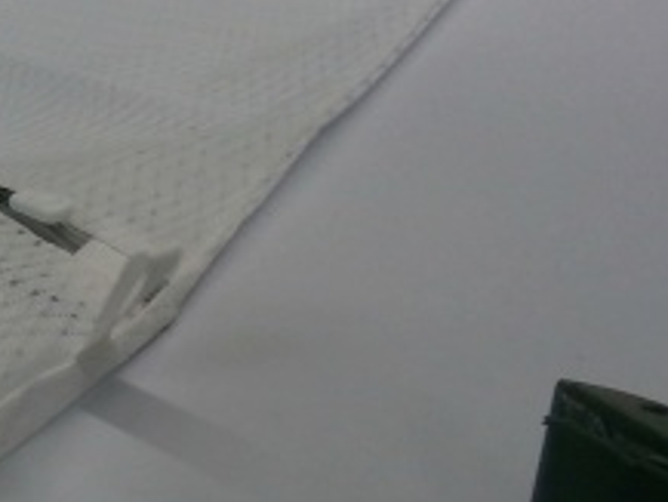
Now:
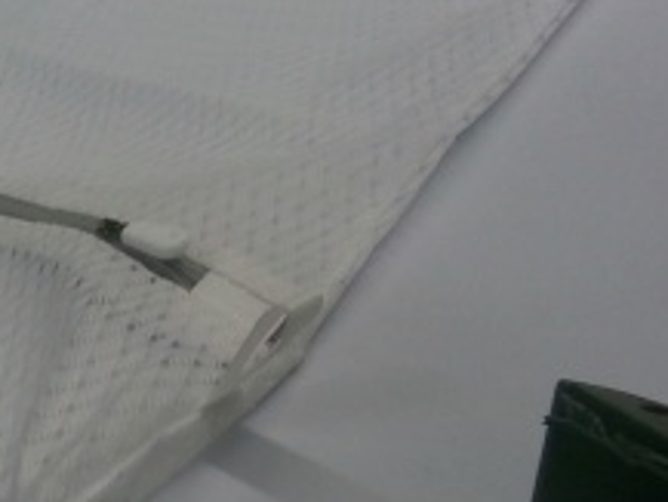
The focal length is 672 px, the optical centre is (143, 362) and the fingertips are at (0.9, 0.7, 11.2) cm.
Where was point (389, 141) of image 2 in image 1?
[261, 129]
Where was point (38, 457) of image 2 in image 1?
out of view
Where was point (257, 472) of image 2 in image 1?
[129, 419]
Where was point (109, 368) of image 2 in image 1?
out of view
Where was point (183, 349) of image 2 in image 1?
[61, 303]
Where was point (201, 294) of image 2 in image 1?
[83, 257]
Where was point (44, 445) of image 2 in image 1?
out of view
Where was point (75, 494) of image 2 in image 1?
out of view
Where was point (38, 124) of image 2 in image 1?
out of view
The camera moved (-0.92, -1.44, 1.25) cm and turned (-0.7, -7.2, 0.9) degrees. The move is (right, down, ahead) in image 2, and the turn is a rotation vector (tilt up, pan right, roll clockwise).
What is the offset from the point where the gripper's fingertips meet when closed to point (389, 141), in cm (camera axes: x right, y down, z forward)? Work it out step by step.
Match in image 1: (261, 129)
Lens distortion: small
Corrected for the turn = (261, 129) rotated by (0.7, 7.2, -0.9) degrees = (347, 110)
Disparity in x = 347 - 389 = -42 px
Pixels from centre = 347 - 143 = 204 px
Depth = (focal length * move right - pixels from centre * move ahead) / disparity = (672 * (-0.92) - 204 * 1.25) / (-42) = (-618.24 - 255) / (-42) = -873.24 / (-42) = 20.8 cm
Right of the camera = (x - centre x) * depth / focal length = (389 - 143) * 20.8 / 672 = 7.6 cm
Down from the camera = (y - centre y) * depth / focal length = (141 - 362) * 20.8 / 672 = -6.8 cm
From the fingertips = (right, down, depth) - fingertips = (7.6, -6.8, 20.8) - (0.9, 0.7, 11.2) = (6.7, -7.5, 9.6) cm
If I closed now, would that point be between the fingertips? no
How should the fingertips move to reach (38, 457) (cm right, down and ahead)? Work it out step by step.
Match in image 1: out of view, so can't triangulate
Depth by eye: about 16.7 cm
Right of the camera = (x - centre x) * depth / focal length = (38 - 143) * 16.7 / 672 = -2.6 cm
Down from the camera = (y - centre y) * depth / focal length = (457 - 362) * 16.7 / 672 = 2.4 cm
From the fingertips = (right, down, depth) - fingertips = (-2.6, 2.4, 16.7) - (0.9, 0.7, 11.2) = (-3.5, 1.7, 5.5) cm
If I closed now, would that point be between the fingertips? no
